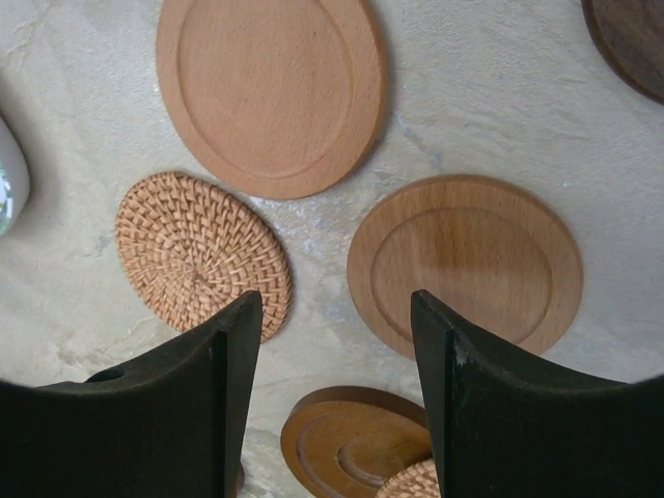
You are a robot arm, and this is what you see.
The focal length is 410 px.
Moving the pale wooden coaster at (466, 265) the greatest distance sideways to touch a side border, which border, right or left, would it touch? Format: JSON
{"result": "left"}
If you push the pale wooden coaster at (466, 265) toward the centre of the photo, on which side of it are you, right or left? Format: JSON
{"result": "right"}
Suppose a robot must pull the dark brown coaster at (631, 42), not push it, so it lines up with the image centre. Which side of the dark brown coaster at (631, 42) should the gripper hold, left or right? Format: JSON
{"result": "left"}
